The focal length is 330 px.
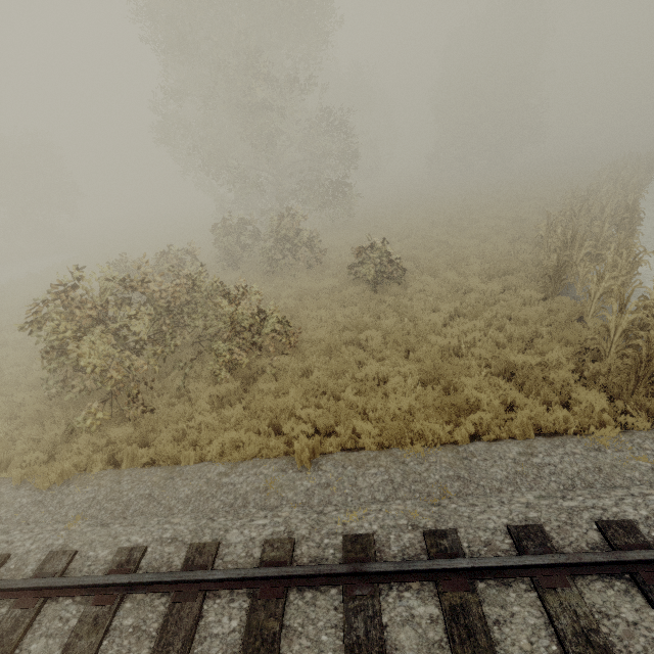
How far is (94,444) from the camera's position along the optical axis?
281 inches

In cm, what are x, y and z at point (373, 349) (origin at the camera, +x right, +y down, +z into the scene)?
(128, 63, 897)

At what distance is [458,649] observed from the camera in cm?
315

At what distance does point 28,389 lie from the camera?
9422 mm

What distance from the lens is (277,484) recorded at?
17.4ft

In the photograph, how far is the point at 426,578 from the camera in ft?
12.1

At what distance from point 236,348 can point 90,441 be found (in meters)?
3.58

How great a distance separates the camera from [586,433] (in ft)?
18.2

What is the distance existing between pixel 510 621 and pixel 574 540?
4.27ft

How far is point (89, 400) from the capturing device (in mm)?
8156

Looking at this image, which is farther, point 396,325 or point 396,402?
point 396,325

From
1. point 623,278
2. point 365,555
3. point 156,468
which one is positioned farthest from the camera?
point 623,278

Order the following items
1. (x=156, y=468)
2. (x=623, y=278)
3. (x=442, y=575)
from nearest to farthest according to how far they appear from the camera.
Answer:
(x=442, y=575) → (x=156, y=468) → (x=623, y=278)

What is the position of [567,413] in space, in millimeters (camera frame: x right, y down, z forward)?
(4364, 1566, 5930)

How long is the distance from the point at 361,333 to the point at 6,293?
2229cm

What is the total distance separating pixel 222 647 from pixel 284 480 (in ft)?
6.97

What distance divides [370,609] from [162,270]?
13.4 meters

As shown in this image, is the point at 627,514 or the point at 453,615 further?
the point at 627,514

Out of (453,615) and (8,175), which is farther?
(8,175)

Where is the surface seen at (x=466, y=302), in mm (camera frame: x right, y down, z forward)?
(4572, -787, 10719)
